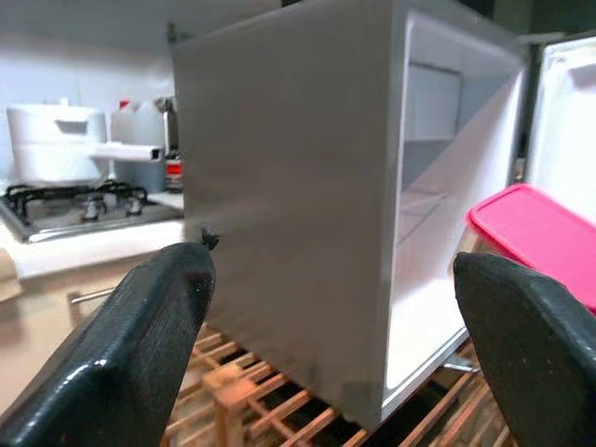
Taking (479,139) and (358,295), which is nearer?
(358,295)

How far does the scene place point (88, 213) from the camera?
0.63m

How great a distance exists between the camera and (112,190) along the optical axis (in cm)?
83.0

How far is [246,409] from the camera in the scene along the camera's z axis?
449 mm

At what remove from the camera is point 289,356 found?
19.73 inches

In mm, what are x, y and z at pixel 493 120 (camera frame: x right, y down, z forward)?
(309, -168, 605)

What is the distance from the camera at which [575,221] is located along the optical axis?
0.799ft

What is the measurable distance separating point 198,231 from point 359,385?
34.2 cm

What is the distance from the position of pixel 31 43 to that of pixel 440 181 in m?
0.96

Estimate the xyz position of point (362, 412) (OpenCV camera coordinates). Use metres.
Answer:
(0.069, 0.212, 0.426)

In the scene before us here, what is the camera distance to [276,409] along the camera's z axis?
1.431 ft

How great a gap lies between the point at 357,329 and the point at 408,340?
0.12 metres

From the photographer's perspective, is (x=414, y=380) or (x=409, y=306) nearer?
(x=414, y=380)

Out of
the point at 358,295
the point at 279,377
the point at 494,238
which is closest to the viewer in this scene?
the point at 494,238

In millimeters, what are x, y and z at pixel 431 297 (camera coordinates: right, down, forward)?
(205, 115, 596)

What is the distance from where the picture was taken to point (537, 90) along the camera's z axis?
62.2cm

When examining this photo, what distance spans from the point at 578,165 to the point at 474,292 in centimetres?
66.1

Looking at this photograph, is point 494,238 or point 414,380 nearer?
point 494,238

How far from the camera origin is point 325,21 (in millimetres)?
361

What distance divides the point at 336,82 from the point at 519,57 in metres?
0.37

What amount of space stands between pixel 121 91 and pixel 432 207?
864mm

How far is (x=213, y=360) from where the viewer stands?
0.53 meters

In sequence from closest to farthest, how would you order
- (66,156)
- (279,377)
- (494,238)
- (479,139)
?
(494,238)
(279,377)
(479,139)
(66,156)
